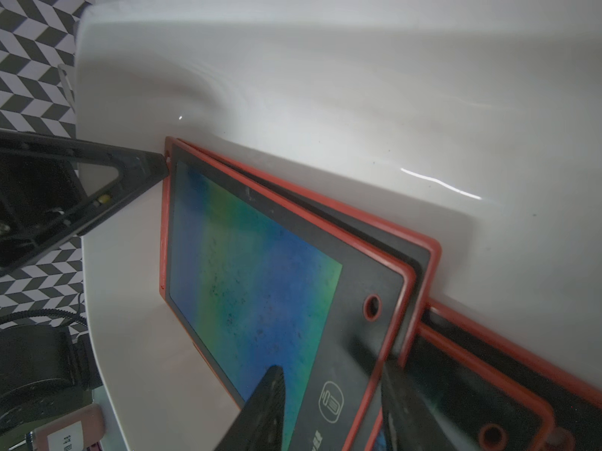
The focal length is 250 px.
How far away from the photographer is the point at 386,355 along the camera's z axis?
92 mm

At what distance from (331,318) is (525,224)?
0.075m

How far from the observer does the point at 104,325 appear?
204 mm

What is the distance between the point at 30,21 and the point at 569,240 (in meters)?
0.654

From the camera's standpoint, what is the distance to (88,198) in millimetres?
154

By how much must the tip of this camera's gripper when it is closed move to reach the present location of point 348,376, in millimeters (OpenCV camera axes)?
(16, 6, 9)

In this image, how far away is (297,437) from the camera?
12.0cm

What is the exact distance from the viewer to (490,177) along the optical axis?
81 mm

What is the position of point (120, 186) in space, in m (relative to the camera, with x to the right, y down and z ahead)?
(-0.111, -0.022, 0.161)

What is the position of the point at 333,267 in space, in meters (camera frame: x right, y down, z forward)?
(0.014, 0.016, 0.104)

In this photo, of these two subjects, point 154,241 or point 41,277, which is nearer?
point 154,241

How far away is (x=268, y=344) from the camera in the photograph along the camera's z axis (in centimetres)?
13.5

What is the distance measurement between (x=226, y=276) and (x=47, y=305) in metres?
0.653

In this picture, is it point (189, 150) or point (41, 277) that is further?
point (41, 277)

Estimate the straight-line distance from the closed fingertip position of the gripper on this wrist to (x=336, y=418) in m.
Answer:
0.032

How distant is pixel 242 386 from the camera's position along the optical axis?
15.4cm

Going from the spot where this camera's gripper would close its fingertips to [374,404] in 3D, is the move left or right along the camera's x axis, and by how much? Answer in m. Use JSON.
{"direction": "right", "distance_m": 0.026}

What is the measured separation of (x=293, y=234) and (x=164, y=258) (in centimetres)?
15.3

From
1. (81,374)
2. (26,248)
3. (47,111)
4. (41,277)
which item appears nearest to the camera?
(26,248)

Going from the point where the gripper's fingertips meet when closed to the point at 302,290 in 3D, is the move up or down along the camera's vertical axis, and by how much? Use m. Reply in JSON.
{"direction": "up", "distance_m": 0.024}

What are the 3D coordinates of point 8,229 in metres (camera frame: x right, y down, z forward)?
(-0.149, 0.002, 0.134)

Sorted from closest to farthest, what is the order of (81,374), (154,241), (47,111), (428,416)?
(428,416)
(154,241)
(81,374)
(47,111)

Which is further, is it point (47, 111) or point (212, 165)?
point (47, 111)

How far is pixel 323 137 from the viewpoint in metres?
0.119

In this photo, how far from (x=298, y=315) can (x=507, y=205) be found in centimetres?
9.2

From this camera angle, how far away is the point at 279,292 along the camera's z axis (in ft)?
0.423

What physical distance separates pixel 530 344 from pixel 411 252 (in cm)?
5.1
